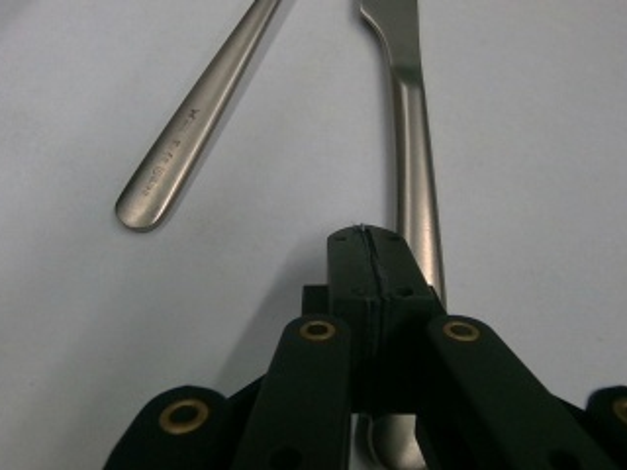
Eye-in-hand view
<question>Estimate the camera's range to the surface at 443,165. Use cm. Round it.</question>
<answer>13 cm.</answer>
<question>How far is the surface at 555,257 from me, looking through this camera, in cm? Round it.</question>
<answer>12 cm.</answer>
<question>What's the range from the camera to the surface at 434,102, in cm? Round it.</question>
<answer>14 cm.</answer>
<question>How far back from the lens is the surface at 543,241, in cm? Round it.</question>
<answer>12 cm.</answer>
